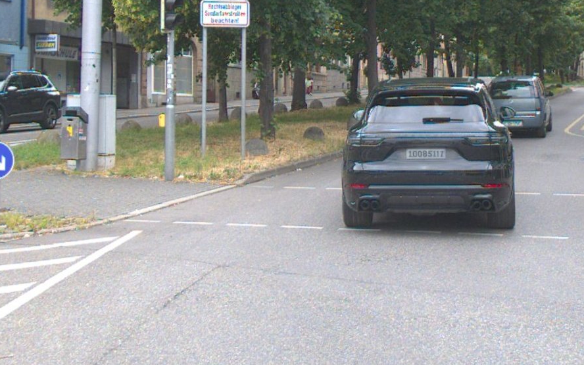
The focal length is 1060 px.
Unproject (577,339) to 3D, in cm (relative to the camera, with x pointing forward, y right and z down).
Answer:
(690, 185, 97)

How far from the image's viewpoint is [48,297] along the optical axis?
8167 millimetres

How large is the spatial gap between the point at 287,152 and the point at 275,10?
2.73m

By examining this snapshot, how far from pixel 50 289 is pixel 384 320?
280 cm

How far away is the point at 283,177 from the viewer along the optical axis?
1828 centimetres

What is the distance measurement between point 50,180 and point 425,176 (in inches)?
318

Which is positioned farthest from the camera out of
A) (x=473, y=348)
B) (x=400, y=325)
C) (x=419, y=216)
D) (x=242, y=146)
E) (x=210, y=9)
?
(x=242, y=146)

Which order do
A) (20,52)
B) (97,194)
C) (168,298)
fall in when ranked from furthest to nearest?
1. (20,52)
2. (97,194)
3. (168,298)

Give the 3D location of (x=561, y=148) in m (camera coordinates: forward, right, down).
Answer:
(23.71, 6.07, -0.71)

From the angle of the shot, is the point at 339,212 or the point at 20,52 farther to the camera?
the point at 20,52

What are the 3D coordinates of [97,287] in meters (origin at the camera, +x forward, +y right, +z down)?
(8.61, -1.55, 0.79)

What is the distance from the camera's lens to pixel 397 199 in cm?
1131

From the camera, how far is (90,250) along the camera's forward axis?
10604mm

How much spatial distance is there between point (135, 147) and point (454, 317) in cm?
1452

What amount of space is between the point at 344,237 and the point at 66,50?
106ft

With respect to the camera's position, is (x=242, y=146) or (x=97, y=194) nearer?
(x=97, y=194)

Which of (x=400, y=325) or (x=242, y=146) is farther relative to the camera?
(x=242, y=146)

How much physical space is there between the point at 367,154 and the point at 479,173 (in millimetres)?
1199

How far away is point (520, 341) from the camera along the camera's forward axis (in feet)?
22.6

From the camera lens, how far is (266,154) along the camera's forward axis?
19925mm

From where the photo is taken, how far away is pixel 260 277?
909 centimetres

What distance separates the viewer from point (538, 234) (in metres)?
11.6

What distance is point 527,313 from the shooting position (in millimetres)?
7683
